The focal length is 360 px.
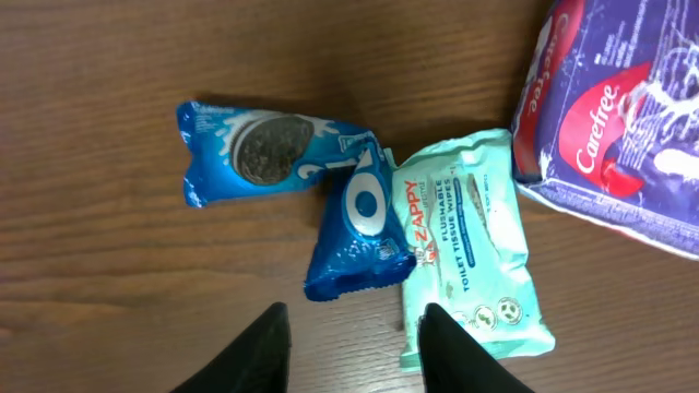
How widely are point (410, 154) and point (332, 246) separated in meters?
0.087

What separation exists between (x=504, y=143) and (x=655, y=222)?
7.7 cm

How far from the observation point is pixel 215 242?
0.223 metres

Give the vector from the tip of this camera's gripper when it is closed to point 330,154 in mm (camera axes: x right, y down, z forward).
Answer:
(-10, -55, 84)

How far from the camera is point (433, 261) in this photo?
188 millimetres

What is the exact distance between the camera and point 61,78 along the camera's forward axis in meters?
0.230

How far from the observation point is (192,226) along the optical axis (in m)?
0.224

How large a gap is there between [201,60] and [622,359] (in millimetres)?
322

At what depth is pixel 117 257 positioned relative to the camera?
0.224m

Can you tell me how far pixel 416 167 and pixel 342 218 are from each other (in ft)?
0.186

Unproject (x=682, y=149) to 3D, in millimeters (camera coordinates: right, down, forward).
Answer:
(148, -22, 157)

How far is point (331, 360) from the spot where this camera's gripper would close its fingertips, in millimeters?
140

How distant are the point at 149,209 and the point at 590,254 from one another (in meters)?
0.278

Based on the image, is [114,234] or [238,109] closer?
[238,109]

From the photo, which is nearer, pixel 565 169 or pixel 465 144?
pixel 565 169

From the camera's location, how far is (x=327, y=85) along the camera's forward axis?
0.226 metres

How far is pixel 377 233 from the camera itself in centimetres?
16.7

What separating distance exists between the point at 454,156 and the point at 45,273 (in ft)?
0.869

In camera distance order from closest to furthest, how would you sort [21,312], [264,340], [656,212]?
[264,340]
[656,212]
[21,312]

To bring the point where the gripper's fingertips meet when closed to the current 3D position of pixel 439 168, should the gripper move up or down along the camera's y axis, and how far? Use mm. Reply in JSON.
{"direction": "up", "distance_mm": 49}

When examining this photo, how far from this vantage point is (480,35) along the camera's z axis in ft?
0.739

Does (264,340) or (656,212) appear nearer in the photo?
(264,340)

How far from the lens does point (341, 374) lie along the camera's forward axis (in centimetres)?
21.7

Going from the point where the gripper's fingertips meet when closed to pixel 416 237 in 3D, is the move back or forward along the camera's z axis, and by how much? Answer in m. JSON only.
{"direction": "forward", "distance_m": 0.093}

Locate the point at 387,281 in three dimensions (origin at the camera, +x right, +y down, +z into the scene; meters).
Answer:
(0.018, 0.042, 0.179)

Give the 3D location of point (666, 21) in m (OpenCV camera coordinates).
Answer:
(0.142, -0.080, 0.159)

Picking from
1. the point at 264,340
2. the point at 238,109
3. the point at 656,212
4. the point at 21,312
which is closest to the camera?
the point at 264,340
